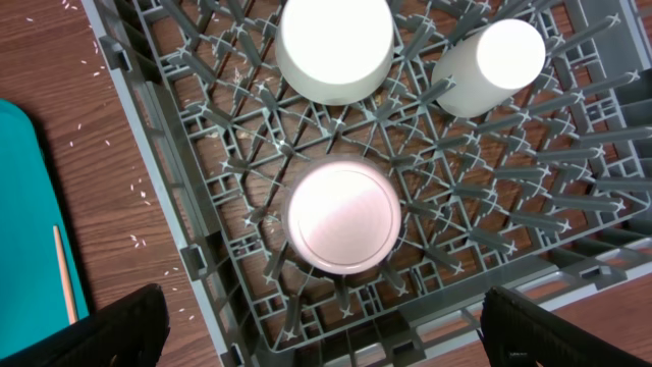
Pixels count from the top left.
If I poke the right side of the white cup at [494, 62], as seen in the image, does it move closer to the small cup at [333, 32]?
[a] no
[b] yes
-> b
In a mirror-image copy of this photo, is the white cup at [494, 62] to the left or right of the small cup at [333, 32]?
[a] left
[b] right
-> a
